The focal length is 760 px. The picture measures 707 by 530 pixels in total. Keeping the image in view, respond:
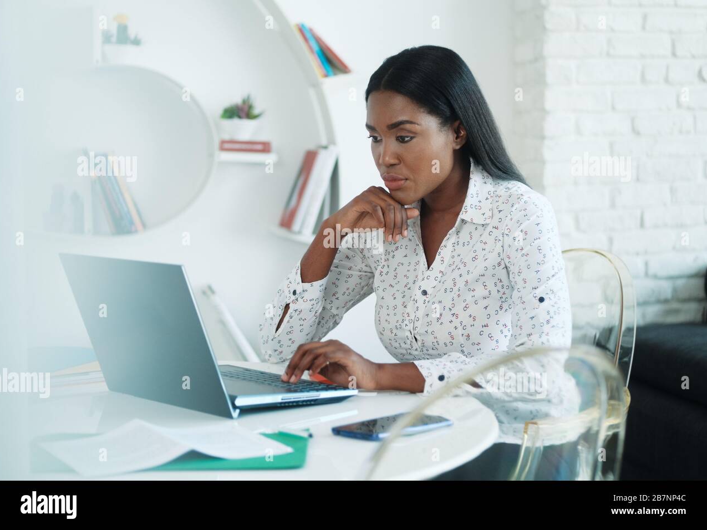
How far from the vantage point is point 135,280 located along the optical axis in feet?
3.38

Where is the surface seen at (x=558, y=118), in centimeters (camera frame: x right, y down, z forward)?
(74, -53, 278)

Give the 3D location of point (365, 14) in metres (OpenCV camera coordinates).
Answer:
(0.04, -0.90, 2.74)

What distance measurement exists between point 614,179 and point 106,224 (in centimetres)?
183

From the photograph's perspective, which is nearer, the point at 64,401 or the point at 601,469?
the point at 601,469

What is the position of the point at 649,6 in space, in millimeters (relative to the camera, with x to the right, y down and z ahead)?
(1096, -959, 2834)

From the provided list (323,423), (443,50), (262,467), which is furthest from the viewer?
(443,50)

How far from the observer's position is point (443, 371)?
1315 mm

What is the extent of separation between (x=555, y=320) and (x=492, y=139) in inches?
18.8

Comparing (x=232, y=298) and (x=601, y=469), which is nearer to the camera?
(x=601, y=469)

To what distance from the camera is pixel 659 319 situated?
9.85 feet

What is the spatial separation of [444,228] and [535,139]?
1.32 metres

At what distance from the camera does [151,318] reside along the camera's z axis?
104cm

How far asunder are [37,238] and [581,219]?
1.88 metres

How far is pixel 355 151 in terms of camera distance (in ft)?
9.04

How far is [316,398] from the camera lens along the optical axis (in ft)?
3.88

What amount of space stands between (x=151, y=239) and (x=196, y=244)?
154 mm

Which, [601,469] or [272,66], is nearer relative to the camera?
[601,469]

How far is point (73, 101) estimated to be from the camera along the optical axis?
245cm

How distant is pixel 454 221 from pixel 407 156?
18 cm

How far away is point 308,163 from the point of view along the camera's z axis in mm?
2633

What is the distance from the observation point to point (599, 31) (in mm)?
2784

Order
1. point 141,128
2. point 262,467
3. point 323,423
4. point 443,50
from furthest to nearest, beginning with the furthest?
point 141,128
point 443,50
point 323,423
point 262,467
